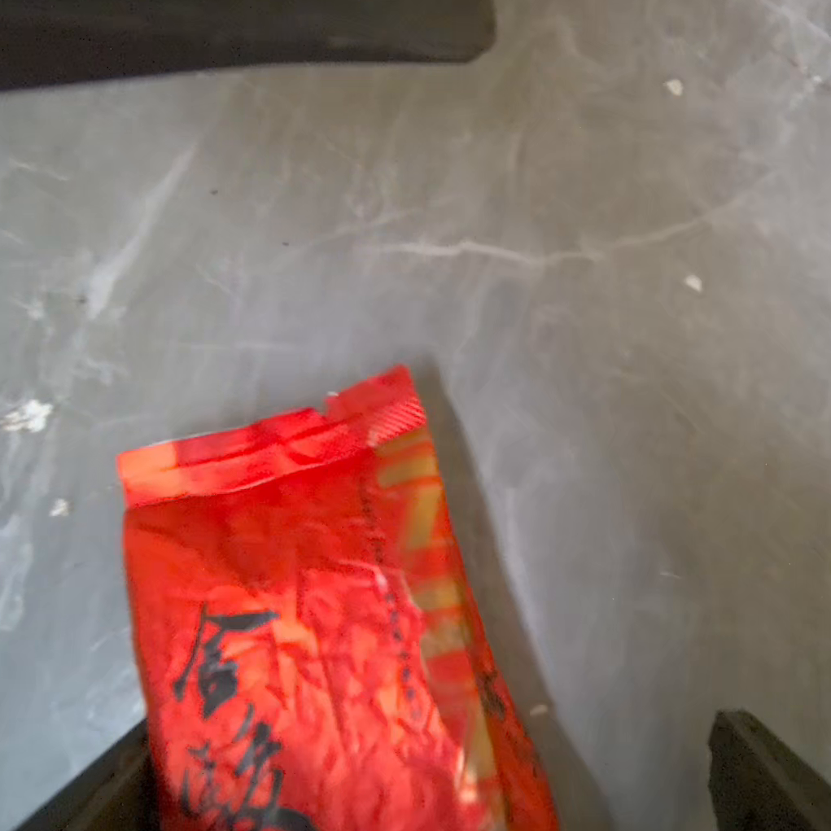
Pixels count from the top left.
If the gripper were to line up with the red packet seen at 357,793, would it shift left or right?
From what I can see, left.
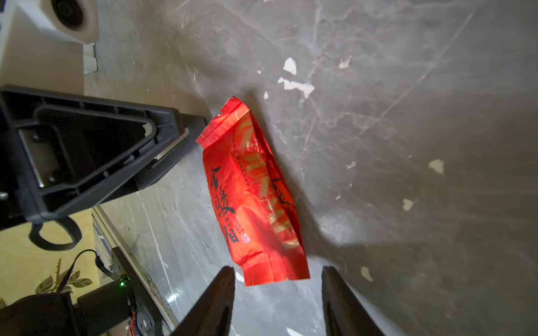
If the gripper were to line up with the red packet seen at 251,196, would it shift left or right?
From what I can see, left.
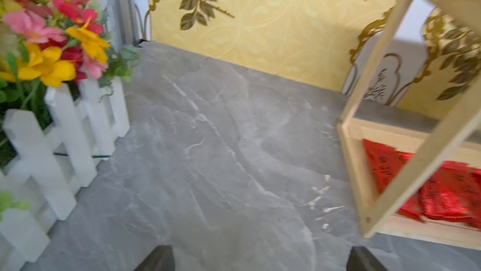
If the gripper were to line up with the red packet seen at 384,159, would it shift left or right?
From what I can see, right.
